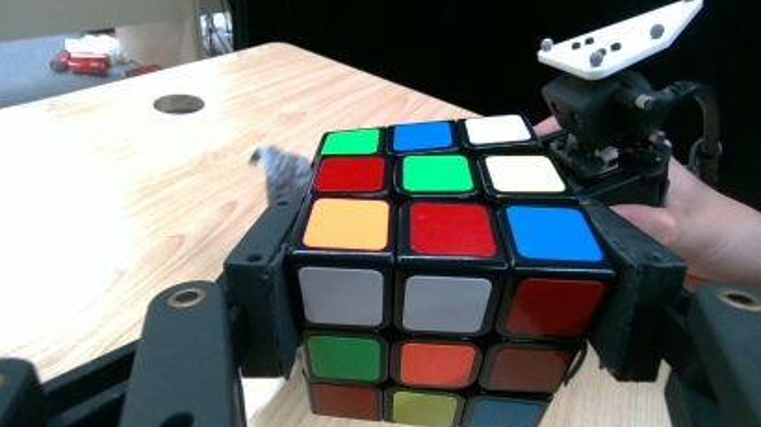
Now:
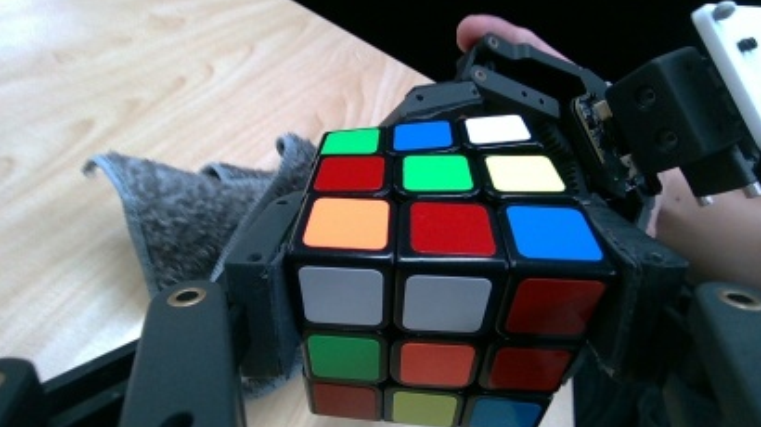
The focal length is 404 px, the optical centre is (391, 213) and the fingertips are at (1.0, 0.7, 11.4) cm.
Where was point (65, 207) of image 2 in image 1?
[215, 270]
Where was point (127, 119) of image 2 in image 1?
[259, 198]
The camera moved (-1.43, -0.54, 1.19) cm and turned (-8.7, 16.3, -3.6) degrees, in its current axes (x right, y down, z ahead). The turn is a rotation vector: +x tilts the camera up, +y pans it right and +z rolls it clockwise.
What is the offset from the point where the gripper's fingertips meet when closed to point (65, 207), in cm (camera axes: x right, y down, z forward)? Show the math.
In image 1: (215, 270)
Lens distortion: small, but there's too little parallax to triangulate reliably
Depth by eye ~ 20.6 cm
Right of the camera ~ -16.8 cm
Down from the camera ~ -0.3 cm
Offset = (right, down, depth) - fingertips = (-16.8, -0.3, 20.6) - (1.0, 0.7, 11.4) = (-17.8, -1.0, 9.2) cm
Would the fingertips close on that exact spot? no
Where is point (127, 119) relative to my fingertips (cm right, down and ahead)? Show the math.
In image 1: (259, 198)
Lens distortion: small, but there's too little parallax to triangulate reliably
Depth by eye ~ 26.3 cm
Right of the camera ~ -17.4 cm
Down from the camera ~ -6.2 cm
Offset = (right, down, depth) - fingertips = (-17.4, -6.2, 26.3) - (1.0, 0.7, 11.4) = (-18.4, -6.9, 14.9) cm
Would the fingertips close on that exact spot? no
